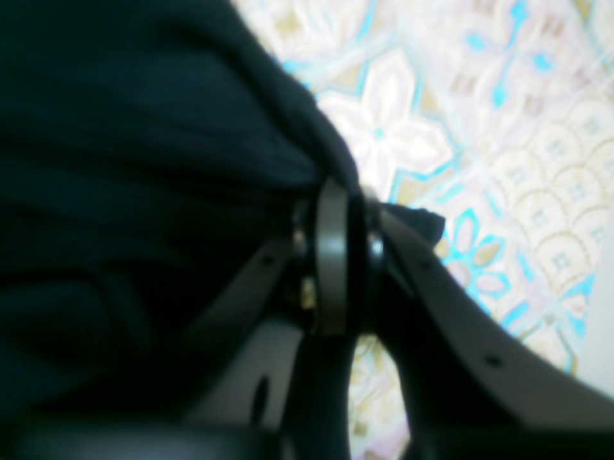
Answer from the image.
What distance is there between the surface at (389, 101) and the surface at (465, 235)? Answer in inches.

3.4 in.

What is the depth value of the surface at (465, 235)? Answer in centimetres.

18.9 cm.

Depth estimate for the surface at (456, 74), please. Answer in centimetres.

19.1 cm.

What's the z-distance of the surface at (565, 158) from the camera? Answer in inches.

7.6 in.

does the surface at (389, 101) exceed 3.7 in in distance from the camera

Yep.

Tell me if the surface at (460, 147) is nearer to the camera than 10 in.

Yep.

